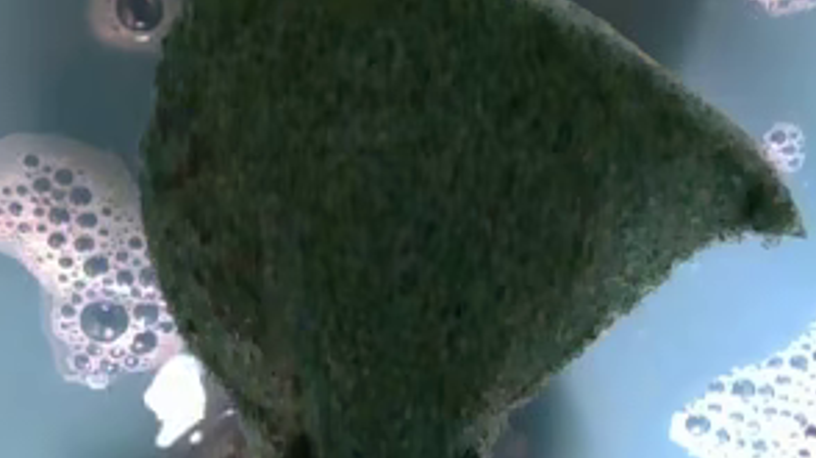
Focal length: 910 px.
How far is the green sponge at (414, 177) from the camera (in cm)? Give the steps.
Real size ≈ 5.0 cm
Edges: (223, 382), (572, 9)
Apparent size = sqrt((572 - 223)^2 + (382 - 9)^2) = 511 px
Depth = focal length * real size / apparent size = 910 * 5.0 / 511 = 8.9 cm
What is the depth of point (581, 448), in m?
0.13
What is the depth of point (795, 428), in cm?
12.9
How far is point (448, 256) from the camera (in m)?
0.08
